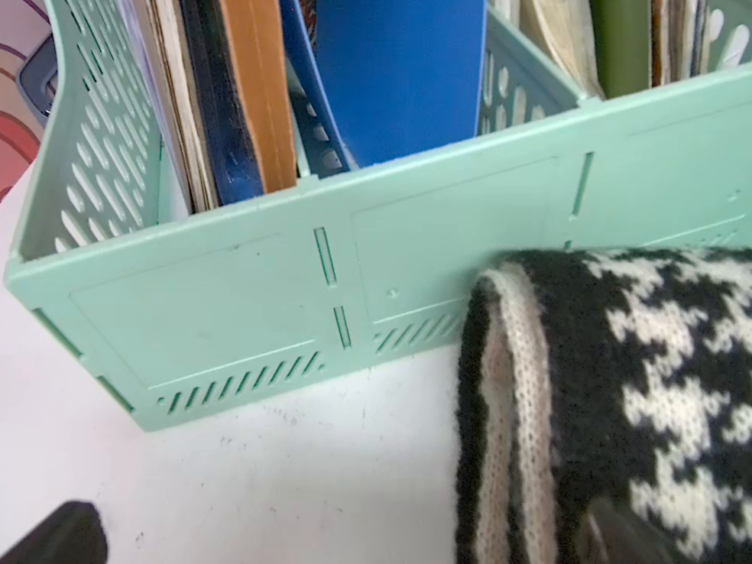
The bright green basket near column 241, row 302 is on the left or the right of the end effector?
Confirmed: left.
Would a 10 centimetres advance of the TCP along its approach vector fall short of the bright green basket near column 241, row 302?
no
